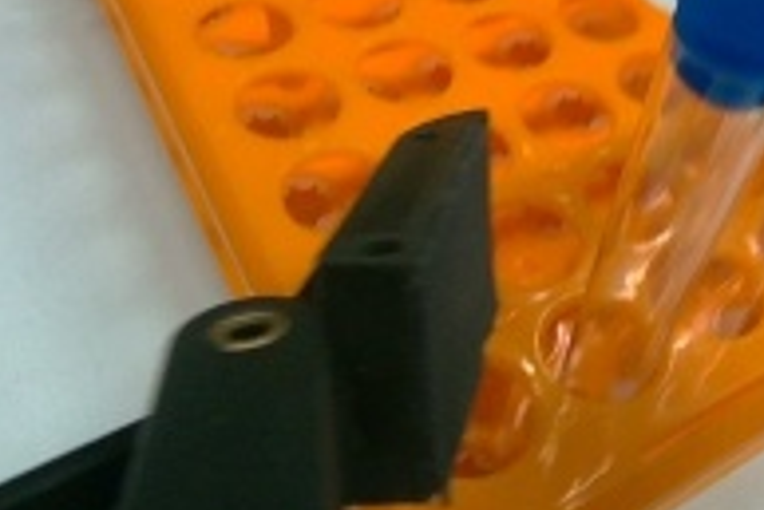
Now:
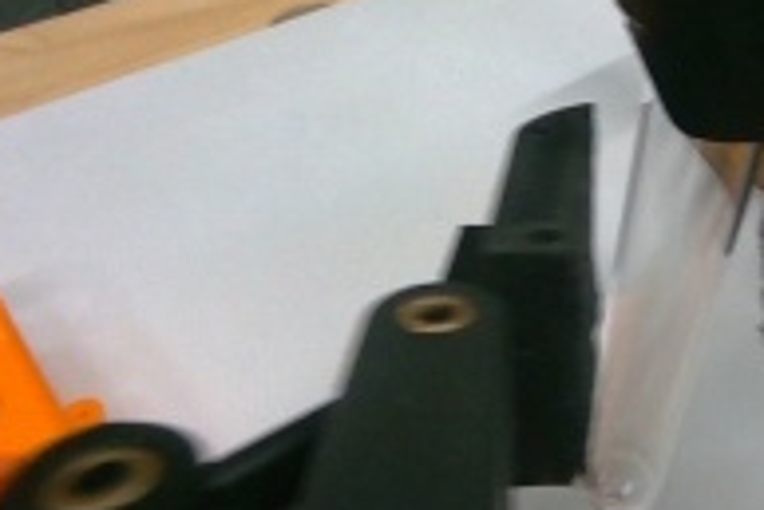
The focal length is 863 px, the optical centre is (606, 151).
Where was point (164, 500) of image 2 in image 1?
on the gripper
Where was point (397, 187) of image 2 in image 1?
out of view
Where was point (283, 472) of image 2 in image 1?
on the gripper
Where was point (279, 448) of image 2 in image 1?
on the gripper
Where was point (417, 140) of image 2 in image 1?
out of view
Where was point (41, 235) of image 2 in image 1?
out of view
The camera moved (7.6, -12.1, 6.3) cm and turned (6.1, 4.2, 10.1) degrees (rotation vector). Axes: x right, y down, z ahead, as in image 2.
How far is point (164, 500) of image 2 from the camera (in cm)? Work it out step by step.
In image 1: it moves with the camera, so can't triangulate
Depth by eye: about 5.7 cm
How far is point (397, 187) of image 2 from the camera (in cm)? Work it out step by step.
In image 1: out of view, so can't triangulate
Depth by eye: about 32.3 cm
